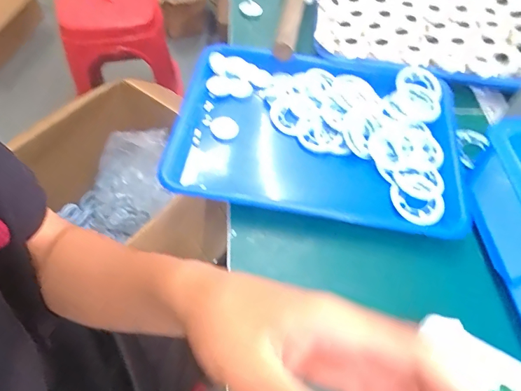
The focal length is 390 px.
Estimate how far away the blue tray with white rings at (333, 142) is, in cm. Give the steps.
Opposite edges: (173, 126), (465, 176)
Physical size ≈ 36.0 cm
Size in the image = √((465 - 173)² + (176 - 126)²) = 296 px
Distance = focal length · physical size / size in the image = 390 · 36.0 / 296 = 47.4 cm
